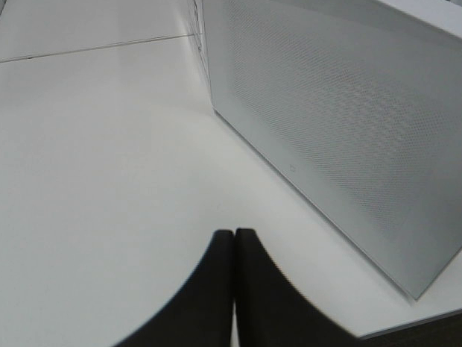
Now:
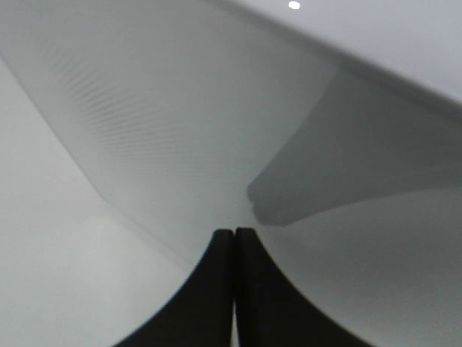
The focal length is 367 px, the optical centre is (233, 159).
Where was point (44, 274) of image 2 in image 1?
[179, 129]
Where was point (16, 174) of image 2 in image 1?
[164, 88]
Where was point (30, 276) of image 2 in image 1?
[171, 129]
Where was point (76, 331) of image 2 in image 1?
[195, 152]
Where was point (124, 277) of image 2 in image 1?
[222, 133]
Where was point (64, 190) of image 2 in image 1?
[190, 96]
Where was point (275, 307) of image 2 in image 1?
on the gripper
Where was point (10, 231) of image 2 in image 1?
[161, 111]
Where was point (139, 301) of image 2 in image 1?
[229, 143]
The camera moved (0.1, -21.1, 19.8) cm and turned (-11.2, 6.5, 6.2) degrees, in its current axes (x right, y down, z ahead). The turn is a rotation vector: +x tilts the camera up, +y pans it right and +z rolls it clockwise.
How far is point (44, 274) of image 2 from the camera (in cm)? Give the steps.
In image 1: (179, 129)
Lens distortion: small
Without the rotation = (179, 129) rotated by (11.2, -6.5, -6.2) degrees = (126, 62)
Shift in y = 62 - 274 = -212 px
Pixels from centre = 62 - 159 = -97 px
Depth = (focal length · move down - pixels from centre · move ahead) / shift = (367 · (-21.1) - (-97) · 19.8) / (-212) = (-7743.7 - (-1920.6)) / (-212) = -5823.1 / (-212) = 27.5 cm
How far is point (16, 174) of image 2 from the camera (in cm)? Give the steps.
In image 1: (164, 88)
Lens distortion: small
Without the rotation = (164, 88) rotated by (11.2, -6.5, -6.2) degrees = (102, 17)
Shift in y = 17 - 174 = -157 px
Pixels from centre = 17 - 159 = -142 px
Depth = (focal length · move down - pixels from centre · move ahead) / shift = (367 · (-21.1) - (-142) · 19.8) / (-157) = (-7743.7 - (-2811.6)) / (-157) = -4932.1 / (-157) = 31.4 cm
